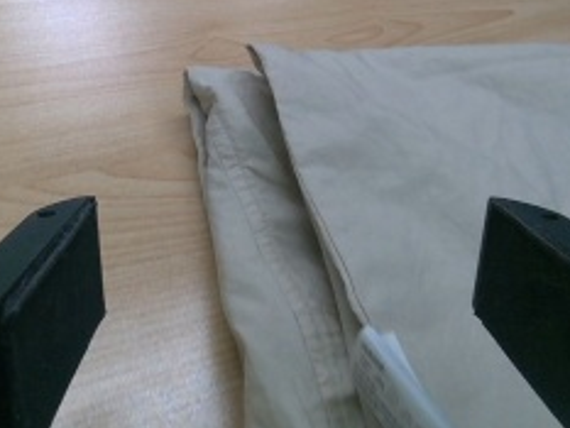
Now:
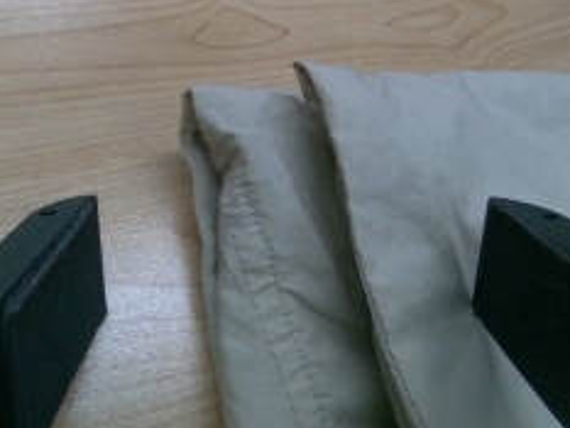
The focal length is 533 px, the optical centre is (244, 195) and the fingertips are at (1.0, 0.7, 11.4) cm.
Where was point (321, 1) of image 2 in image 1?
[281, 30]
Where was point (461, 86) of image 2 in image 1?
[357, 56]
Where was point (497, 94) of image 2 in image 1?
[384, 59]
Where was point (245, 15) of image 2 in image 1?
[228, 41]
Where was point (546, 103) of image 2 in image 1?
[418, 63]
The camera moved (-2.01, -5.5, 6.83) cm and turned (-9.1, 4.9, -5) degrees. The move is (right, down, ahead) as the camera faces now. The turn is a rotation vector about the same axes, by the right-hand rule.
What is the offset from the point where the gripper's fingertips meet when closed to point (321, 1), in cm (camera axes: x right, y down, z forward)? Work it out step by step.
Match in image 1: (281, 30)
Lens distortion: small
Without the rotation = (281, 30) rotated by (9.1, -4.9, 5) degrees = (255, -65)
Shift in x = 255 − 321 = -66 px
Pixels from centre = 255 − 244 = 11 px
Depth = (focal length × move right − pixels from centre × move ahead) / shift = (533 × (-2.01) − 11 × 6.83) / (-66) = (-1071.33 − 75.13) / (-66) = -1146.46 / (-66) = 17.4 cm
Right of the camera = (x − centre x) × depth / focal length = (321 − 244) × 17.4 / 533 = 2.5 cm
Down from the camera = (y − centre y) × depth / focal length = (1 − 195) × 17.4 / 533 = -6.3 cm
Offset = (right, down, depth) − fingertips = (2.5, -6.3, 17.4) − (1.0, 0.7, 11.4) = (1.5, -7.0, 6.0) cm
Is that point where the fingertips would close? no
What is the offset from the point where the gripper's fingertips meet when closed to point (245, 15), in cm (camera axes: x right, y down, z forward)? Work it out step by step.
Match in image 1: (228, 41)
Lens distortion: small
Without the rotation = (228, 41) rotated by (9.1, -4.9, 5) degrees = (198, -60)
Shift in y = -60 − 15 = -75 px
Pixels from centre = -60 − 195 = -255 px
Depth = (focal length × move down − pixels from centre × move ahead) / shift = (533 × (-5.5) − (-255) × 6.83) / (-75) = (-2931.5 − (-1741.65)) / (-75) = -1189.85 / (-75) = 15.9 cm
Right of the camera = (x − centre x) × depth / focal length = (245 − 244) × 15.9 / 533 = 0.0 cm
Down from the camera = (y − centre y) × depth / focal length = (15 − 195) × 15.9 / 533 = -5.4 cm
Offset = (right, down, depth) − fingertips = (0.0, -5.4, 15.9) − (1.0, 0.7, 11.4) = (-1.0, -6.1, 4.5) cm
Is that point where the fingertips would close? no
